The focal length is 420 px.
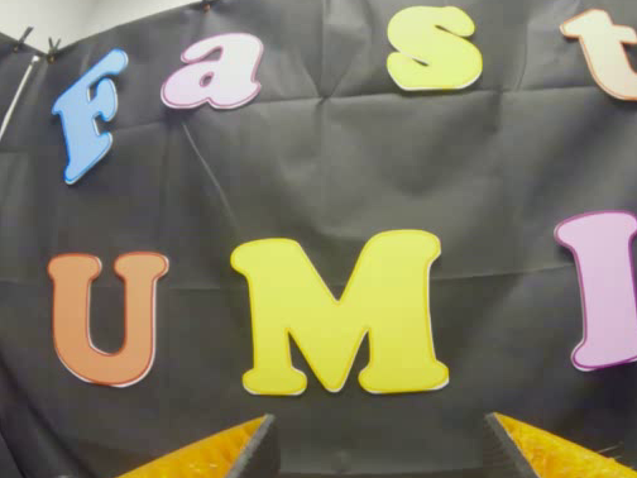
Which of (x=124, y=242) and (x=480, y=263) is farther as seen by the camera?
(x=124, y=242)

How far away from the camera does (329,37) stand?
67.9 centimetres

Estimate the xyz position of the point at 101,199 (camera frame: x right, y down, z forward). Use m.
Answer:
(-0.421, -0.087, 0.702)

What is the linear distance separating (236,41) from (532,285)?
74.3 centimetres

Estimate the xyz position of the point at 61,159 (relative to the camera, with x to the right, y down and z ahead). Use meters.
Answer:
(-0.562, -0.190, 0.732)

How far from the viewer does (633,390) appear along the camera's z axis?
0.506 metres

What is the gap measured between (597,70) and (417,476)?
90.7 centimetres

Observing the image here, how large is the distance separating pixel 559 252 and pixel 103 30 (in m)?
1.142

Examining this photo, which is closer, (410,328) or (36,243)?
(410,328)

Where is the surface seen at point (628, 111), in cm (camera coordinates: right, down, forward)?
(56.7, -28.1, 56.2)

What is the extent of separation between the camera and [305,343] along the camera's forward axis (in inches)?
24.80

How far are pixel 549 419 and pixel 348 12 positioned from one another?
0.921 meters

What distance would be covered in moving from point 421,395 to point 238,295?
0.346 meters

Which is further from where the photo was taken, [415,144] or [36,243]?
[36,243]

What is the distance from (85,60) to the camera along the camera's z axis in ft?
2.487

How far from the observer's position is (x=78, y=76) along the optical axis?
2.481 feet

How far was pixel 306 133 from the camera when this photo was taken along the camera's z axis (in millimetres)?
667

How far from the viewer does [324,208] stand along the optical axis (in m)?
0.649

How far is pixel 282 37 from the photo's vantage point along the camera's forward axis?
2.289 feet

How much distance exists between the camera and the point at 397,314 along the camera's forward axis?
2.016ft

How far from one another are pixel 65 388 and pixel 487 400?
31.51 inches
